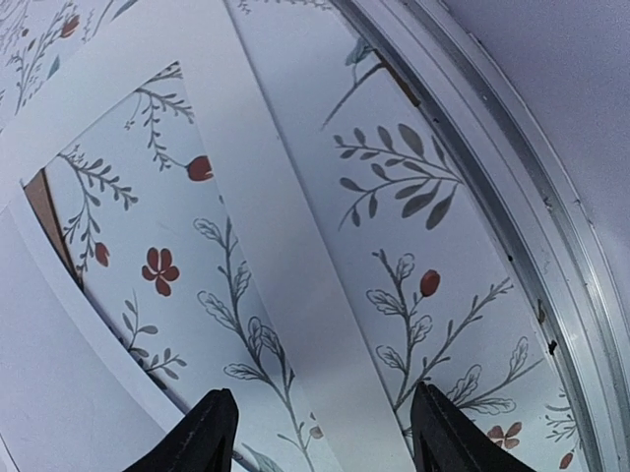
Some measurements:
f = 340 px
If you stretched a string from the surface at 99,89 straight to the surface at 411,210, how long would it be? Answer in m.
0.138 m.

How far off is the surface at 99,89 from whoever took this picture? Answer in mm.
117 mm.

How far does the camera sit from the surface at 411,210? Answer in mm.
96 mm.

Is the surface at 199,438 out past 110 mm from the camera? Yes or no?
No.

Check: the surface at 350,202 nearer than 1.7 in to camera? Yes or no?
No.

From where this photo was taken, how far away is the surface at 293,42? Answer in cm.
10.2 cm.

